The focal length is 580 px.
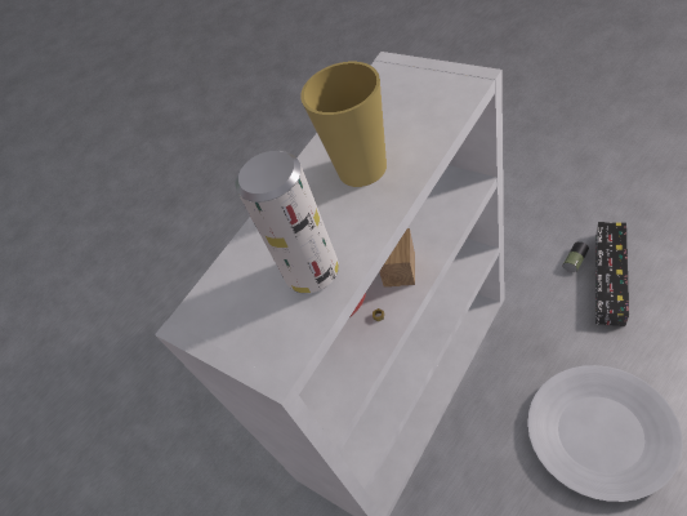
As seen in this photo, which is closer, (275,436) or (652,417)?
(275,436)

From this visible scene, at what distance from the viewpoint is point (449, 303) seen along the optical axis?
0.849m

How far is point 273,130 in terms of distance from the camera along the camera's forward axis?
4.769 ft

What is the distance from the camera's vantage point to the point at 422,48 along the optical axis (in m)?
1.513

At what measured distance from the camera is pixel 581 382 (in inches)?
35.28

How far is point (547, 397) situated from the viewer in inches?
35.04

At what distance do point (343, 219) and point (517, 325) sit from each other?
0.527 metres

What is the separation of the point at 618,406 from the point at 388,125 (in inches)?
21.95

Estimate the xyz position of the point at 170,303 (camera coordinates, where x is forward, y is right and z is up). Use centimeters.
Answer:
(119.3, -35.9, -9.5)

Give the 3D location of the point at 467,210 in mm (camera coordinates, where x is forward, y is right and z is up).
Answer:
(748, 156, 59)

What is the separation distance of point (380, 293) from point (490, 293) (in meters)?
0.363

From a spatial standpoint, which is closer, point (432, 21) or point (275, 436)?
point (275, 436)

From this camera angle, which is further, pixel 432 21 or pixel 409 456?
pixel 432 21

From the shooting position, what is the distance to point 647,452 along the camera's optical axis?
2.703 feet

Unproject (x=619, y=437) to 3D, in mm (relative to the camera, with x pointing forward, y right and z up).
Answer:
(845, 396, -259)

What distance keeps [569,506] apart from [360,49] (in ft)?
3.968

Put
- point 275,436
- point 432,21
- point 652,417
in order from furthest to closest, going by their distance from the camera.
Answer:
1. point 432,21
2. point 652,417
3. point 275,436

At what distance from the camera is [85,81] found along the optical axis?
1818 mm

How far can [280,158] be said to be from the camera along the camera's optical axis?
45.1 cm

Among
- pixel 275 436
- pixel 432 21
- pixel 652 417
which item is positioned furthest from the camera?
pixel 432 21

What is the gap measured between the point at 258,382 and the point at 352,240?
0.163 metres

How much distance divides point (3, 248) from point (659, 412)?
1447mm

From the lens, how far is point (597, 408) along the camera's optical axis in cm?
87.7
